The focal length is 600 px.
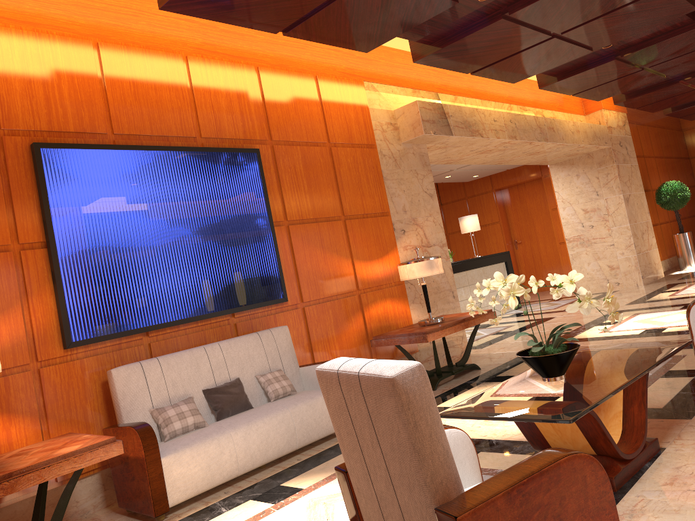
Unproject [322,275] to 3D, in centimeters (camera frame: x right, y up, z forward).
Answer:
(-25, -39, 598)

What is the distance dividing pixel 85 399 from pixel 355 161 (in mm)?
3701

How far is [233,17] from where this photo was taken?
4449mm

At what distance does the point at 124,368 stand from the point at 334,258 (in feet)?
8.30

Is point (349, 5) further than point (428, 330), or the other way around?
point (428, 330)

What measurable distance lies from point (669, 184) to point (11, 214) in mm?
12881

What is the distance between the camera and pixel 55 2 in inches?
180

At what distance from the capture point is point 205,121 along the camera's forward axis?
5.33m

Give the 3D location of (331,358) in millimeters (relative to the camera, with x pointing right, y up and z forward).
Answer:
(-155, -1189, 5855)

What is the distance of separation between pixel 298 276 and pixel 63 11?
9.68 ft

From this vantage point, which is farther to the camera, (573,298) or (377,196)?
(573,298)

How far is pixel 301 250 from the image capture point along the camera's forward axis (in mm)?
5840

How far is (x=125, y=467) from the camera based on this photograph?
3827 millimetres

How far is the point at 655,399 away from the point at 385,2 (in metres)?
3.51

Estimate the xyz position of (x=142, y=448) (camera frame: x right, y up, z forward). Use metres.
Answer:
(-1.24, -1.29, 3.64)

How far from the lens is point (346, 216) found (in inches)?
253

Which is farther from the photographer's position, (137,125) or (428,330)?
(428,330)

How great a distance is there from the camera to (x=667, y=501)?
263cm

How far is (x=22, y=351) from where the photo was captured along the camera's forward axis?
3.94 meters

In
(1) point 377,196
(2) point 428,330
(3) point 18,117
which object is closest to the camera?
(3) point 18,117

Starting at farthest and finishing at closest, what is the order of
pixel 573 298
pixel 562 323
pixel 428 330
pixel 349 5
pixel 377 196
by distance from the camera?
pixel 573 298
pixel 562 323
pixel 377 196
pixel 428 330
pixel 349 5

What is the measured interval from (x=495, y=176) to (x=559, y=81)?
678 cm

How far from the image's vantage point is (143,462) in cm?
365
